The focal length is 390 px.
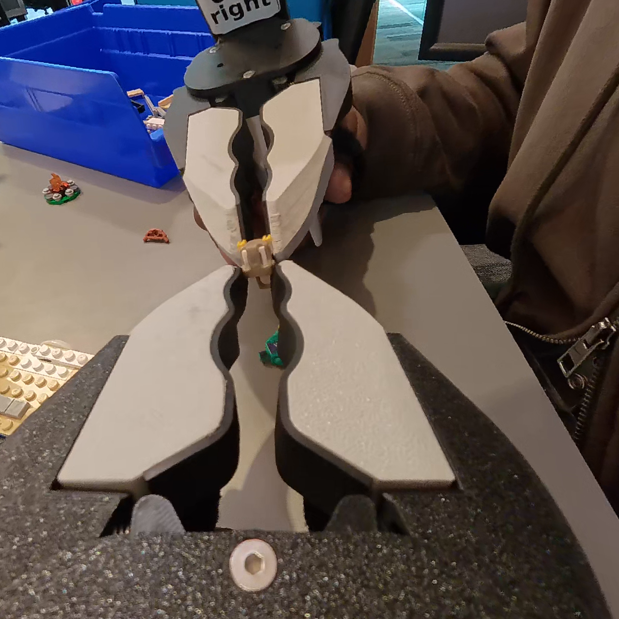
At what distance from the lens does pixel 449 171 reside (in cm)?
32.4

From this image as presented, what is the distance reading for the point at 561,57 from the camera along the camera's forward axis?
0.235m

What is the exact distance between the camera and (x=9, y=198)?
33.8 centimetres

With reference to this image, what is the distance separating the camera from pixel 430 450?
72 mm

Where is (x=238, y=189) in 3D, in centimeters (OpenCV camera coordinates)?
(-3.0, -5.0, 15.9)

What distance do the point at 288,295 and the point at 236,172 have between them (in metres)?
0.074

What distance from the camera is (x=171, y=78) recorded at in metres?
0.479

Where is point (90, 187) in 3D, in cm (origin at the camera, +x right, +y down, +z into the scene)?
(-21.5, -12.0, 35.2)

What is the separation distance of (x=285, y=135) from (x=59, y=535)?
152mm

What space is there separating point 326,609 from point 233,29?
9.79 inches

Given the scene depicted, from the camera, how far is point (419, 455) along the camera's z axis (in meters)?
0.071

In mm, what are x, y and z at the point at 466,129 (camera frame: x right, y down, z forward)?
(115, -137, 310)

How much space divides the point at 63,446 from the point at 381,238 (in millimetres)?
265

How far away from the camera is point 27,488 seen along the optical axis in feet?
0.188

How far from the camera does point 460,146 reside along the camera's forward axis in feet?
1.027

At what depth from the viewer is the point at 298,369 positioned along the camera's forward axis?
85mm
